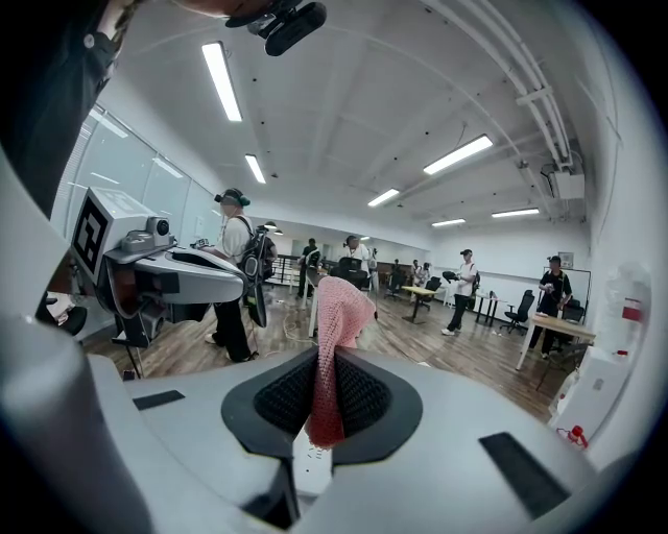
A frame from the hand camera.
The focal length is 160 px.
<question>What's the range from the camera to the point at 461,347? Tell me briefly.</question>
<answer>6.7 feet.</answer>
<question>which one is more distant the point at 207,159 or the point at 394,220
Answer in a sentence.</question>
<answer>The more distant is the point at 394,220.</answer>
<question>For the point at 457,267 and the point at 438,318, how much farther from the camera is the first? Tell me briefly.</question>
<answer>Looks like 3.6 feet.</answer>
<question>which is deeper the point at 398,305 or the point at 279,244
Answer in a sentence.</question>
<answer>The point at 279,244 is further.</answer>
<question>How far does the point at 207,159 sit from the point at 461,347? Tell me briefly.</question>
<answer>Approximately 21.2 feet.</answer>
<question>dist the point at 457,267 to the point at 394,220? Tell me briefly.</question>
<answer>About 9.3 feet.</answer>
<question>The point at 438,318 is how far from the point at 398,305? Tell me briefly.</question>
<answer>4.1 feet</answer>
